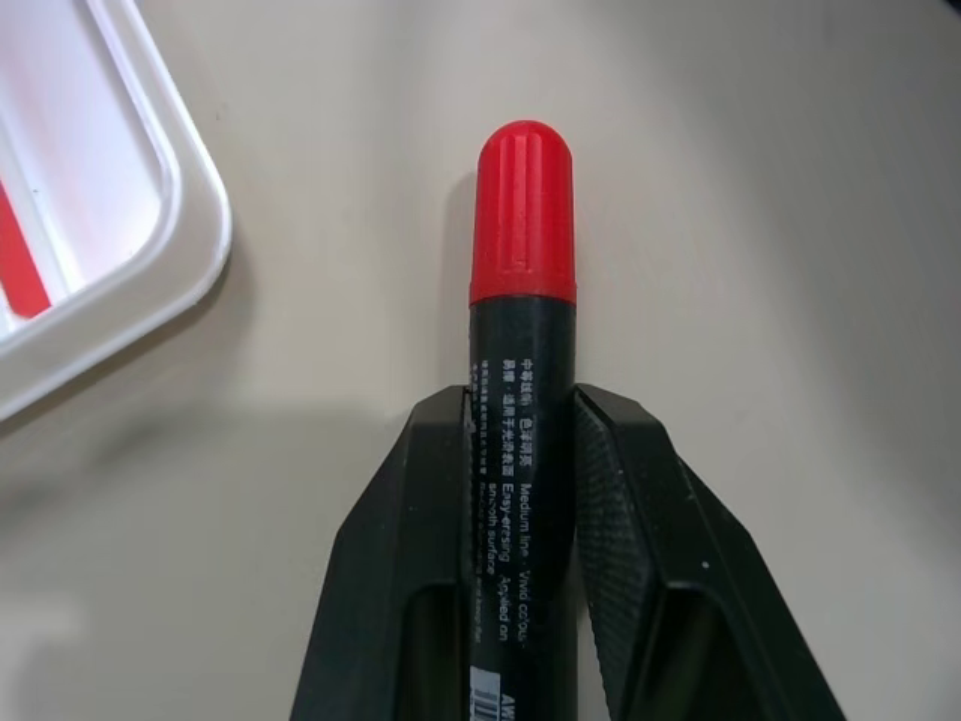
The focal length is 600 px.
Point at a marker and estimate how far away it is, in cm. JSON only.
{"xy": [521, 645], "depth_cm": 8.6}
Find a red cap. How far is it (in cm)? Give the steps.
Location: (526, 181)
Opposite edges: (476, 213), (573, 212)
Span in pixels = √((573 - 476)² + (213 - 212)²) = 97 px
Real span ≈ 1.6 cm
Distance from the camera = focal length · real span / span in pixels = 600 · 1.6 / 97 = 9.9 cm
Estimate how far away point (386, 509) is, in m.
0.07
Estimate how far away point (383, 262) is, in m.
0.11
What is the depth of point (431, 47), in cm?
12.2
